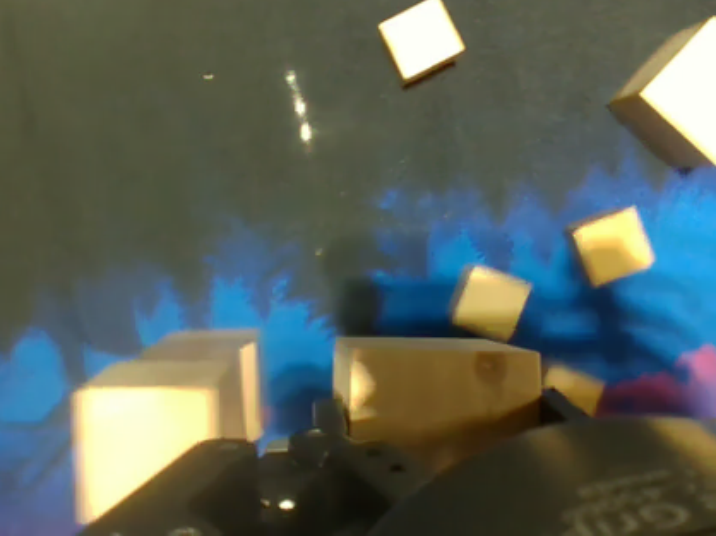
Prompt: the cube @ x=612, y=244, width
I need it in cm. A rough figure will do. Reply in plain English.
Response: The cube @ x=612, y=244: about 3 centimetres.

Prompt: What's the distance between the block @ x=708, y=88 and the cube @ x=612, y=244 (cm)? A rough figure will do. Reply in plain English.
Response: Close to 8 centimetres.

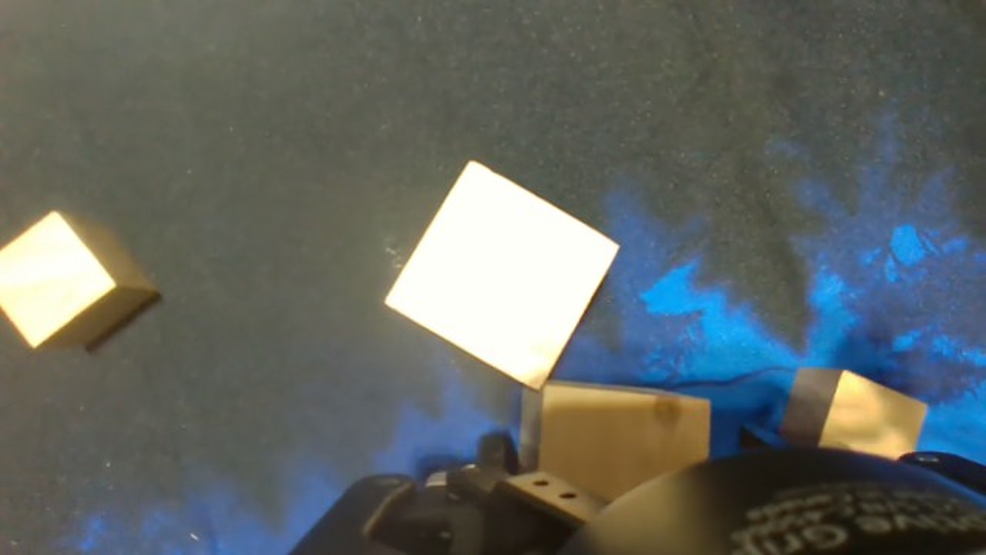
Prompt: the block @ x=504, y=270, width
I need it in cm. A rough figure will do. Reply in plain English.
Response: The block @ x=504, y=270: about 5 centimetres.

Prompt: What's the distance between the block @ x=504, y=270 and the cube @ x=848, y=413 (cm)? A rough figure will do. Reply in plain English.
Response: Close to 12 centimetres.

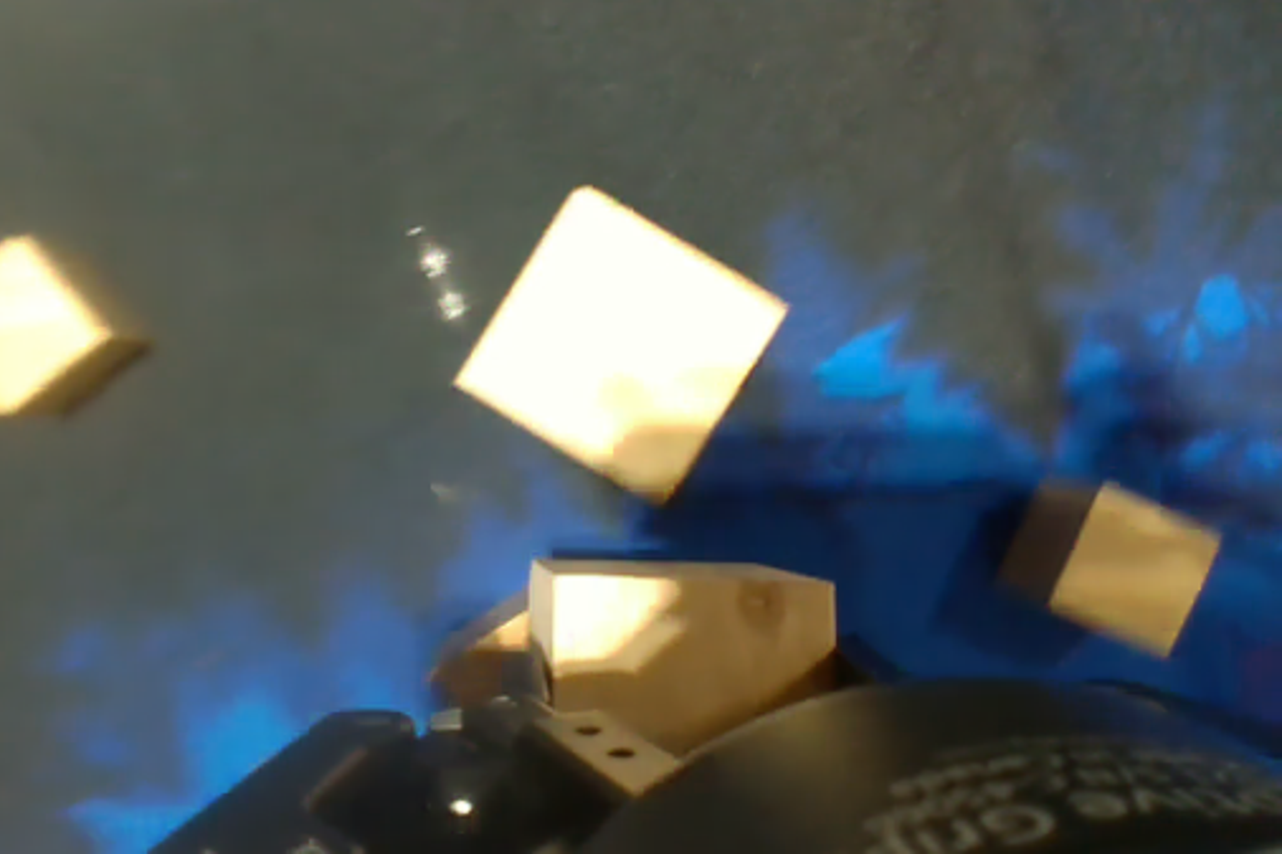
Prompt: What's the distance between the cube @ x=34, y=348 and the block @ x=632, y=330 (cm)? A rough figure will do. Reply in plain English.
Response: Close to 13 centimetres.

